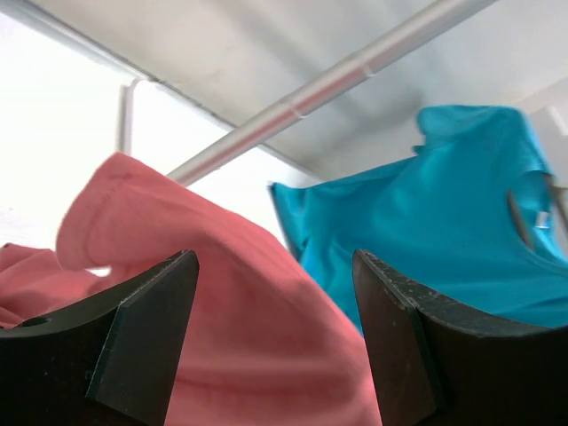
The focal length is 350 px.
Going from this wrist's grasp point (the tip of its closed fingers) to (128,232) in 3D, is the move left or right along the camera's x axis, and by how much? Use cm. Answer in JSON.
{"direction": "left", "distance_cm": 7.2}

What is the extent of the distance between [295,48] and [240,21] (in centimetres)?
9.5

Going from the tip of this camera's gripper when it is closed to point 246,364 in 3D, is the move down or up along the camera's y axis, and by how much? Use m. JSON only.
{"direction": "down", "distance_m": 0.052}

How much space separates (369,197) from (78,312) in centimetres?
65.0

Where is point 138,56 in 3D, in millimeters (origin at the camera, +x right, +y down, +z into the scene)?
(-219, -239, 509)

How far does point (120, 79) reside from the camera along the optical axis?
18.86 inches

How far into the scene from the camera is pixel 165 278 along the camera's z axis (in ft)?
0.36

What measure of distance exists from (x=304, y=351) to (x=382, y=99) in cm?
62.1

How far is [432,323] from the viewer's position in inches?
2.78

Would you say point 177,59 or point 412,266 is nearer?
point 177,59

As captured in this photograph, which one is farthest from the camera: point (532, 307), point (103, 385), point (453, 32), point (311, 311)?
point (453, 32)

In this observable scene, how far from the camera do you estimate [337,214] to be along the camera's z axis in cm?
72.6

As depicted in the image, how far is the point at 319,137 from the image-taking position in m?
0.75

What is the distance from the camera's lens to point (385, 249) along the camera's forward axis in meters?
0.65

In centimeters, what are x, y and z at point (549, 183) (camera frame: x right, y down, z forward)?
(40.8, -5.4, 53.2)

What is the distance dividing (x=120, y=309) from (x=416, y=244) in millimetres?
602

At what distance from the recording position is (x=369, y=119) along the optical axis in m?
0.72

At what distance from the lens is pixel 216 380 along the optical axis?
0.545 feet

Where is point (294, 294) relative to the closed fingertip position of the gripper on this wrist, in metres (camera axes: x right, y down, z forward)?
(0.009, 0.017, 0.001)

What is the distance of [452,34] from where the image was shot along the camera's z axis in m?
0.56

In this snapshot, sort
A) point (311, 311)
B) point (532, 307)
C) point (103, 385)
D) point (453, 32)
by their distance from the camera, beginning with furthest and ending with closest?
point (453, 32) → point (532, 307) → point (311, 311) → point (103, 385)

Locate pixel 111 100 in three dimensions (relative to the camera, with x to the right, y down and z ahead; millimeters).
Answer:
(-231, -155, 454)

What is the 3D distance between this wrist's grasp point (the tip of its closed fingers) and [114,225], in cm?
8.5

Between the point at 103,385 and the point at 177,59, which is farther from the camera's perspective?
the point at 177,59

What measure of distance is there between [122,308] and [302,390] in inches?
3.99

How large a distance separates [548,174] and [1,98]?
72.3cm

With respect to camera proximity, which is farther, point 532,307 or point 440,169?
point 440,169
